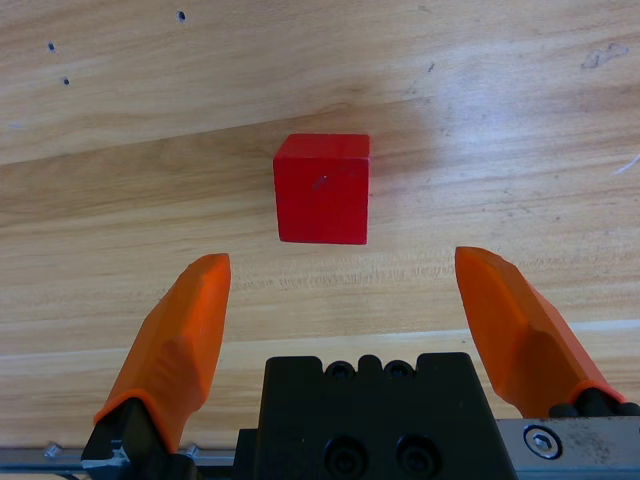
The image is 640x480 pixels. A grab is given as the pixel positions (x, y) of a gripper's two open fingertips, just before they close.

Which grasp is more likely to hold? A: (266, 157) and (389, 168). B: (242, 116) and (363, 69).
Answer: A

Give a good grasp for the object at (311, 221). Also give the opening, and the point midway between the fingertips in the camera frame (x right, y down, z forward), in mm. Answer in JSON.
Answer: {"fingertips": [[265, 178], [391, 180]], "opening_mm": 59, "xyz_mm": [4, -30, 185]}

